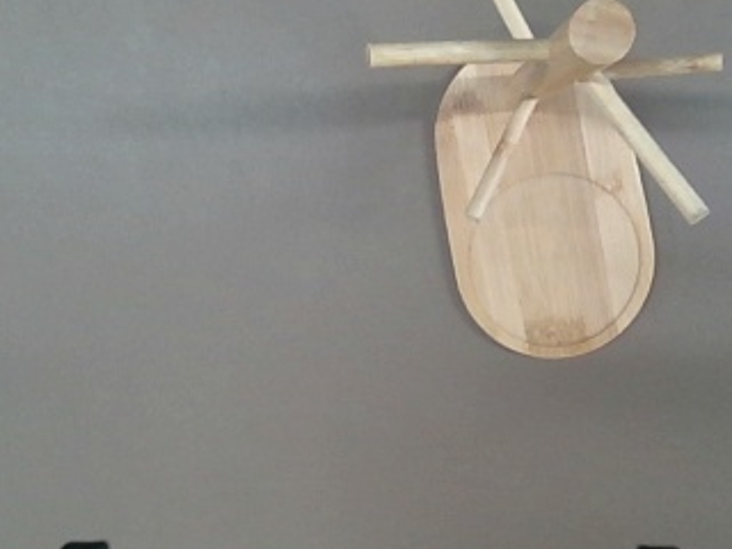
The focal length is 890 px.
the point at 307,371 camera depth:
25.0 inches
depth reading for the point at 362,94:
24.0 inches
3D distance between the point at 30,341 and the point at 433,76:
13.4 inches
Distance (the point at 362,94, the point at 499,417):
9.7 inches
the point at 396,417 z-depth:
25.0 inches
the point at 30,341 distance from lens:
25.4 inches
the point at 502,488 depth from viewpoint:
25.0 inches
